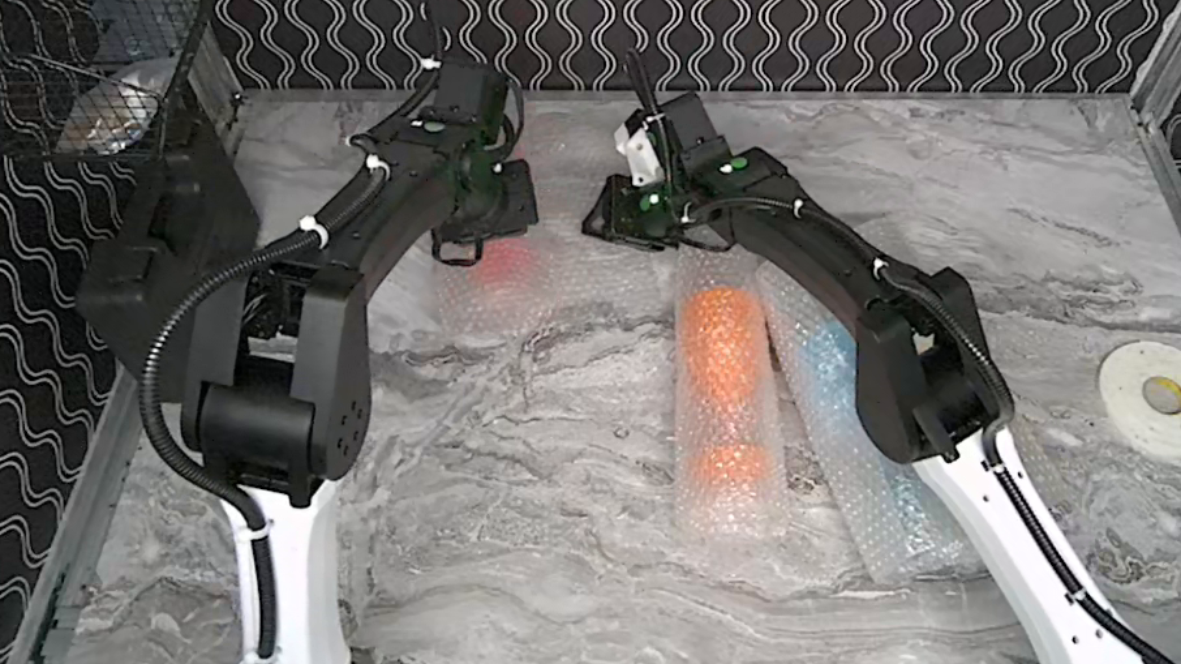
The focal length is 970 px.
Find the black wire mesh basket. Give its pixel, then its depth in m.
(76, 16), 0.946 m
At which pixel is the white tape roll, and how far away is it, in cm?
(1173, 406), 96.3 cm
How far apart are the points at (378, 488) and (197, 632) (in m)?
0.185
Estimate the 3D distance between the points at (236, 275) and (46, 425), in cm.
51.2
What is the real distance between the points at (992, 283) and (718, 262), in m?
0.322
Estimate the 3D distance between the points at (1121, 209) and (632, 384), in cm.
61.4
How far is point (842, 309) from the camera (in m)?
0.736
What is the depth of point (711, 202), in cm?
84.8
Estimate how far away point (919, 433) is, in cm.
71.2
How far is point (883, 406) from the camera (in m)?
0.709
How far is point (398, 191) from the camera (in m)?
0.667
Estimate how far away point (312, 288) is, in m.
0.552
